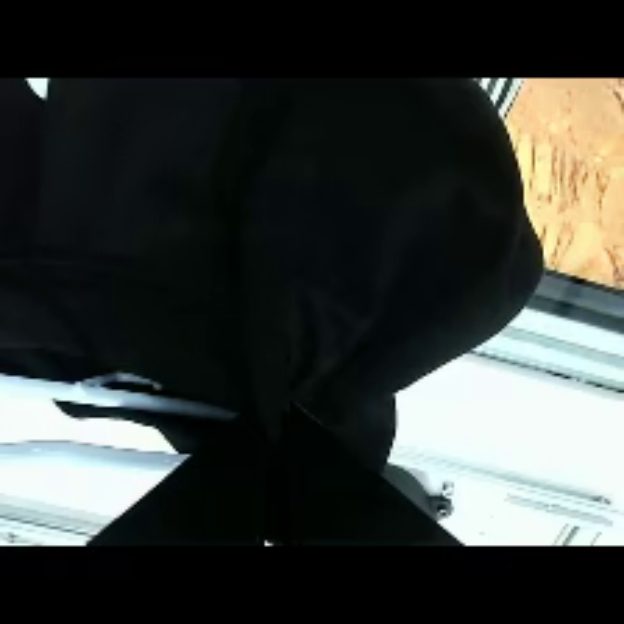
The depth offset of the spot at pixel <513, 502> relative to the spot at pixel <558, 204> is 99 millimeters.
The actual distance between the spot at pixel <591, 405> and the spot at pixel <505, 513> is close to 104 millimeters.
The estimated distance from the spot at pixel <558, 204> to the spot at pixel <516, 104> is 65 millimeters.
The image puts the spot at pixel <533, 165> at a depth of 363 millimeters.
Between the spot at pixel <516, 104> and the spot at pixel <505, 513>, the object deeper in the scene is the spot at pixel <505, 513>.
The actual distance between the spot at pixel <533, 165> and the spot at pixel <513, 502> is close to 246 millimeters.
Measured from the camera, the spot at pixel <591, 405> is 435 millimeters away.
